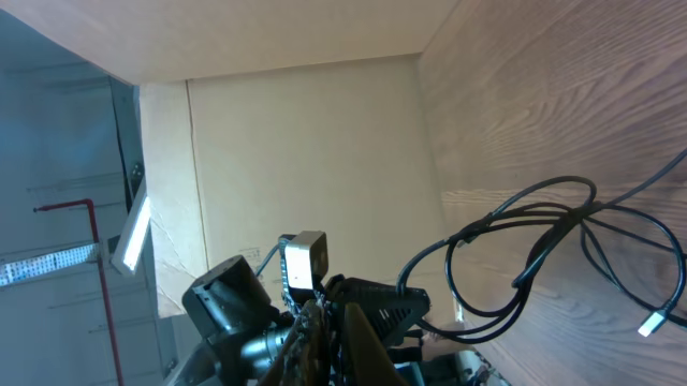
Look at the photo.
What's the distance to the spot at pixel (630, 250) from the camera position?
roughly 38.1 centimeters
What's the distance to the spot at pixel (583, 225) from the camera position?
roughly 44.5 centimeters
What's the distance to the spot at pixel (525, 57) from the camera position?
roughly 50.0 centimeters
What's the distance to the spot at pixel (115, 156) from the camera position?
roughly 291.4 centimeters
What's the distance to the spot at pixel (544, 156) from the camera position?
roughly 49.7 centimeters
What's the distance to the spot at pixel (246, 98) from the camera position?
roughly 98.3 centimeters
